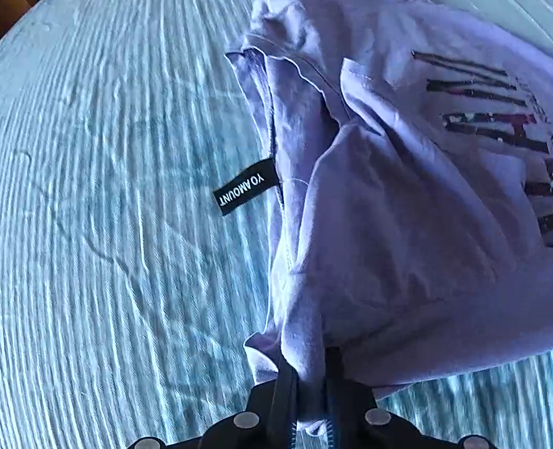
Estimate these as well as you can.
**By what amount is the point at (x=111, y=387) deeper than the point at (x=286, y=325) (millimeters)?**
around 31 millimeters

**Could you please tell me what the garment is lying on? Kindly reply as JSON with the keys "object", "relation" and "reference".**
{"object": "purple garment", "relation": "on", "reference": "blue striped fabric surface"}

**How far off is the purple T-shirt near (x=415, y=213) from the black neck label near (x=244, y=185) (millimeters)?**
around 90 millimeters

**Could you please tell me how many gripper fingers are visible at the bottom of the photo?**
Two gripper fingers.

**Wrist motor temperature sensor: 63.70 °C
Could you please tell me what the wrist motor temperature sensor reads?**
63.70 °C

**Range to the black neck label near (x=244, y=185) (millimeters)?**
around 173 millimeters

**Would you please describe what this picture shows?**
A black gripper is pinching the edge of a purple garment with a small black tag, which lies on a blue striped fabric surface.

